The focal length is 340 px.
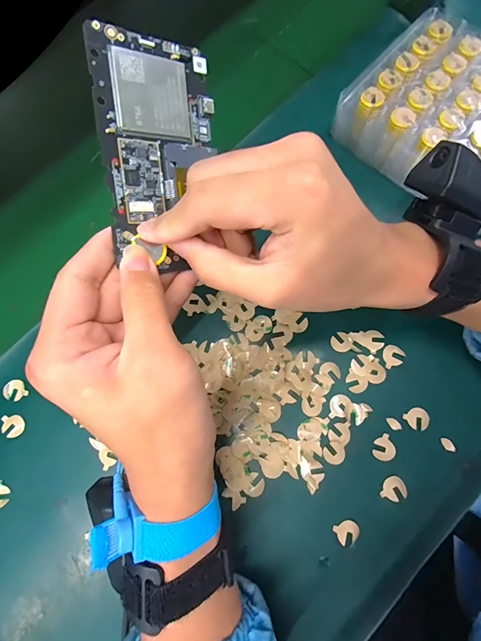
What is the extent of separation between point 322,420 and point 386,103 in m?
0.274

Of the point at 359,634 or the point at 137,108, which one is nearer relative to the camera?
the point at 137,108

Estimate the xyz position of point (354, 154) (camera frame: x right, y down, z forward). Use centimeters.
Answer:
(11.1, -16.3, 32.8)

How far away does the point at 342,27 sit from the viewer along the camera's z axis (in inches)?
14.21

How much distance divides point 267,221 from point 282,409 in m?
0.173

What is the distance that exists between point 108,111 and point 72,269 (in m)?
0.084

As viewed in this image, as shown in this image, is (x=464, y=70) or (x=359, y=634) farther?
(x=464, y=70)

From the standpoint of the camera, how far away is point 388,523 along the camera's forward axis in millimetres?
251

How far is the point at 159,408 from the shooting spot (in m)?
0.160

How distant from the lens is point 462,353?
0.277 meters

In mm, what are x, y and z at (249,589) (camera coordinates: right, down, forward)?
(6, 177, 221)

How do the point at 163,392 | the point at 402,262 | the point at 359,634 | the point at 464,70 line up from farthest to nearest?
the point at 464,70 > the point at 359,634 > the point at 402,262 > the point at 163,392

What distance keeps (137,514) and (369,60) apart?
0.449 meters

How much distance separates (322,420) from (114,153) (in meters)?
0.236

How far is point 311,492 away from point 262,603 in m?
0.078

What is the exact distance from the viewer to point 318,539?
0.253 metres

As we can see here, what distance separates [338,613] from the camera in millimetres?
237

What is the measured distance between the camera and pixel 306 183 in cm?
13.9

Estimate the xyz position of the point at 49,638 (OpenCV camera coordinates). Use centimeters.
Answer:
(-14.0, 23.3, 24.5)

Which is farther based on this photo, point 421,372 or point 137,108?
point 421,372

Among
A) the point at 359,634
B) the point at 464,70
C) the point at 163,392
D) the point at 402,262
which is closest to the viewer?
the point at 163,392

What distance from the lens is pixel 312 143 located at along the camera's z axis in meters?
0.154

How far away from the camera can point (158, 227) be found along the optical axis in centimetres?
17.7
